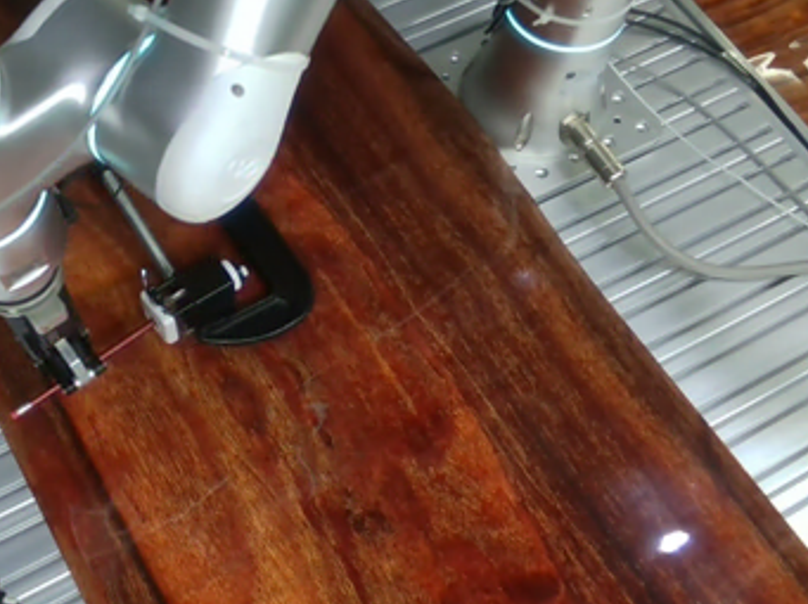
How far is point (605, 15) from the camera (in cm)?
104.0
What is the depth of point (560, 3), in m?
1.029
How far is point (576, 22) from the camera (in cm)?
104.4
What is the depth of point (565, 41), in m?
1.067
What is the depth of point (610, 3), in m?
1.026
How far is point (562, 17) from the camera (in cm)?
104.2
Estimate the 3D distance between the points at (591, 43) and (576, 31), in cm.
2.9
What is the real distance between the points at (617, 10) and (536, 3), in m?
0.077
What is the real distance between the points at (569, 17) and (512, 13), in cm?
6.6
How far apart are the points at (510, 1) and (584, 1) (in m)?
0.087
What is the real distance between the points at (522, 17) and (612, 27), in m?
0.087
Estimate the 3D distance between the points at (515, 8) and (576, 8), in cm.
7.1
